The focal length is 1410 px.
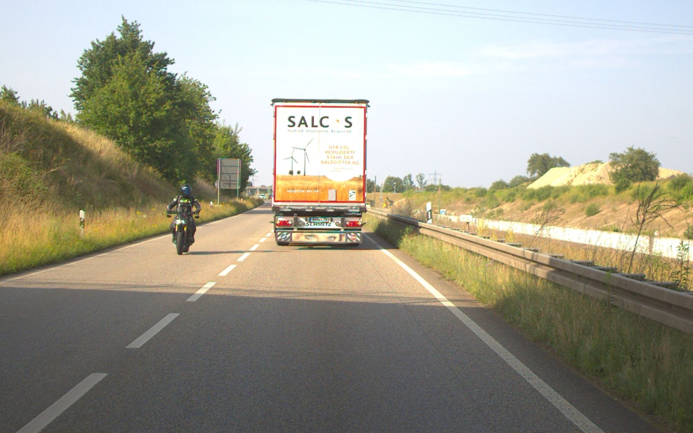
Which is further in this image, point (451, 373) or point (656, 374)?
point (451, 373)

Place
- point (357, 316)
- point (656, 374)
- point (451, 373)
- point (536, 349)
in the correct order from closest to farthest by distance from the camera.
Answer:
point (656, 374) < point (451, 373) < point (536, 349) < point (357, 316)

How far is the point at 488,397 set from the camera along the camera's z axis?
35.1 ft

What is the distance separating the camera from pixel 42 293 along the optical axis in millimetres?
21385

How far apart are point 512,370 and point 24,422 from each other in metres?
4.66

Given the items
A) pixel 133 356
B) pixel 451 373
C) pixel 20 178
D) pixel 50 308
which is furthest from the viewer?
pixel 20 178

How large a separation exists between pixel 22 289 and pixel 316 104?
15.8 meters

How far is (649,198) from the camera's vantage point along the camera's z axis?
53.2ft

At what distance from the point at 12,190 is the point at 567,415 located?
36304 mm

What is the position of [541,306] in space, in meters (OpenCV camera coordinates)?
(2.24, 1.03, 16.16)

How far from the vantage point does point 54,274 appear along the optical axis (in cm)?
2643

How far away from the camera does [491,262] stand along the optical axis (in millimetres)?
25099

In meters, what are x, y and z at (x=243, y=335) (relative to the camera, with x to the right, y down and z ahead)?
(-1.11, 1.28, 15.16)

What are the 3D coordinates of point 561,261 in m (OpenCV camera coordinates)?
(2.58, 0.54, 16.85)

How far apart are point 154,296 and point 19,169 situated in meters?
27.3

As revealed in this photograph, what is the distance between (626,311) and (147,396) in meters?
4.22

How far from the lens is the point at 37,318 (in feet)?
56.2

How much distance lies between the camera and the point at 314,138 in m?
37.0

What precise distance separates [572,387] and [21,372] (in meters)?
4.65

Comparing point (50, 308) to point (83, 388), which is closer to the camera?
point (83, 388)

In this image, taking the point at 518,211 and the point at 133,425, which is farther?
the point at 518,211

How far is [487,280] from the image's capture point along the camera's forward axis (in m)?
20.7

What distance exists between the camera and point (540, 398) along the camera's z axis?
423 inches
